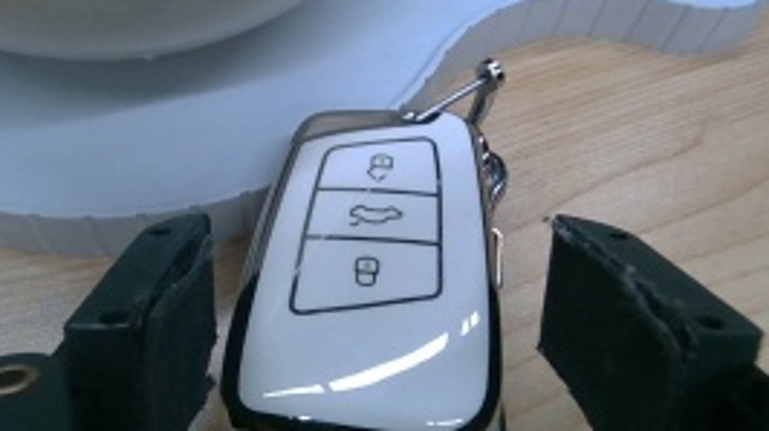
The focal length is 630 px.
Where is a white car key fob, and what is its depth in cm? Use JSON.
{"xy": [359, 363], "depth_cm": 8.9}
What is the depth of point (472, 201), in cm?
10.5
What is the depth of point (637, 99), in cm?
15.9
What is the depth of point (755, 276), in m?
0.135
